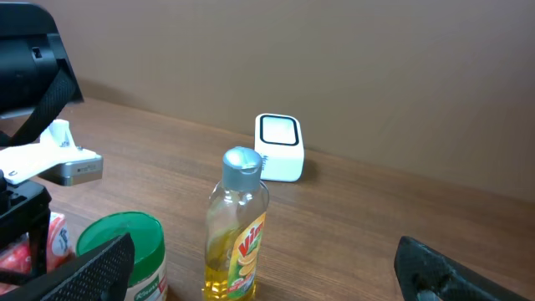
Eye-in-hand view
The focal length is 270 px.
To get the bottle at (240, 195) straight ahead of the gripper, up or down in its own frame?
In the gripper's own frame, pointing straight at the bottle at (240, 195) requires the gripper to move down.

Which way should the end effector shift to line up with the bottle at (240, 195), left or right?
The bottle at (240, 195) is positioned to the gripper's left.

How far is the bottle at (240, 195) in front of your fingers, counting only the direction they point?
In the gripper's forward direction, the gap from the tips to the bottle at (240, 195) measures 104 millimetres.

